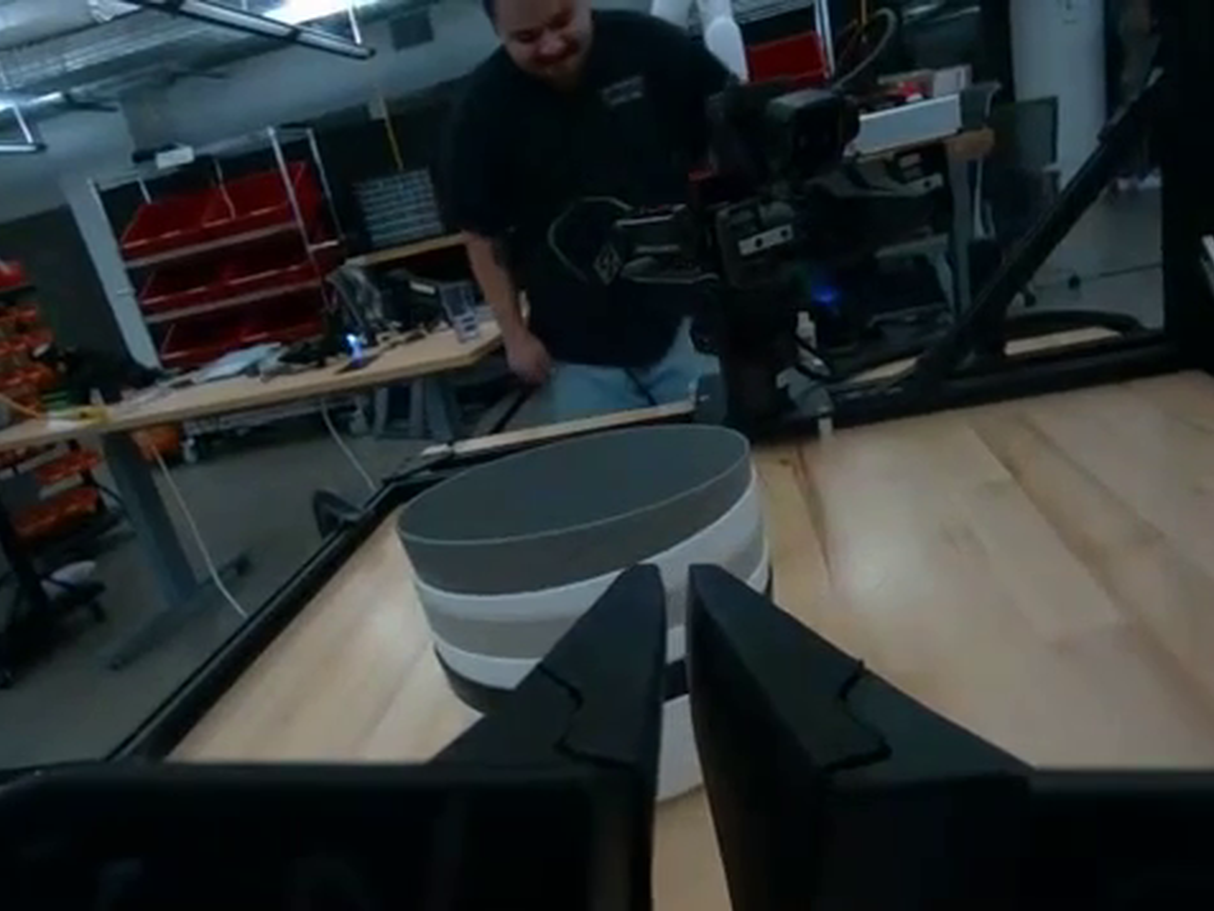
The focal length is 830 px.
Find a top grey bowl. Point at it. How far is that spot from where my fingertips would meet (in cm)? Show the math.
Where the fingertips would meet: pixel (689, 612), depth ≈ 11.0 cm
Top grey bowl: pixel (564, 483), depth ≈ 42.2 cm
Forward = object depth − fingertip depth = 42.2 − 11.0 = 31.2 cm
Right of the fingertips ≈ -3.5 cm
Down from the fingertips ≈ -1.1 cm
Total distance = √(forward² + right² + down²) = √(31.2² + (-3.5)² + (-1.1)²) = 31.4 cm
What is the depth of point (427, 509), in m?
0.39
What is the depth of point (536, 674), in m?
0.07
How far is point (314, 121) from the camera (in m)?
4.74
